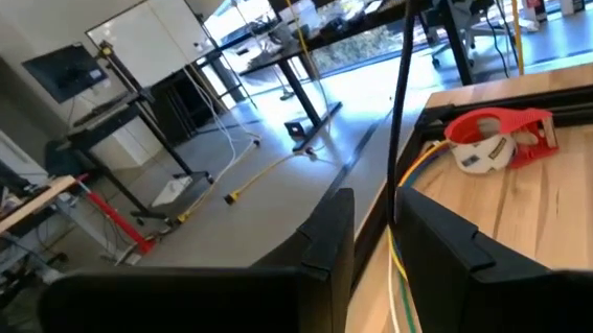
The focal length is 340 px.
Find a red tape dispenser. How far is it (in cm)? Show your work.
Location: (507, 134)
Edge pixels: (496, 107), (505, 165)
Size in pixels = √((505 − 496)² + (165 − 107)²) = 59 px
True size ≈ 8.2 cm
Depth = focal length × true size / size in pixels = 340 × 8.2 / 59 = 47.3 cm
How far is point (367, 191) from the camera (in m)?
1.97
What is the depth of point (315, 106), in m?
3.38
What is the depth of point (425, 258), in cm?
7.6
